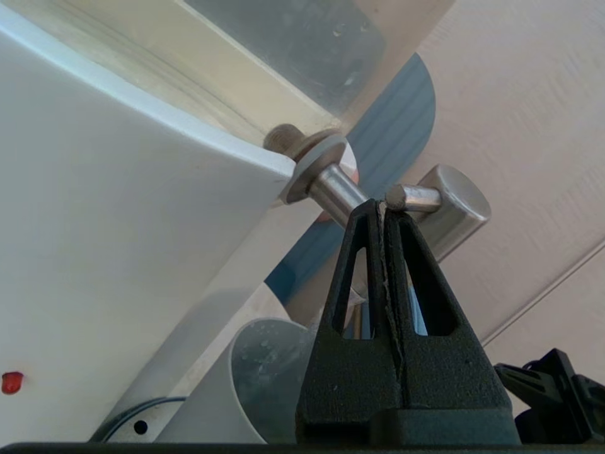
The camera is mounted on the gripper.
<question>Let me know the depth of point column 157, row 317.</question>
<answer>Point column 157, row 317 has a depth from the camera of 153 millimeters.</answer>
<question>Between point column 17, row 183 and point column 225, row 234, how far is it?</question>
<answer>As the crow flies, point column 225, row 234 to point column 17, row 183 is 57 millimeters.</answer>
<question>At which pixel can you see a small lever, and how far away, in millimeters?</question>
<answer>column 415, row 197, 128 millimeters</answer>
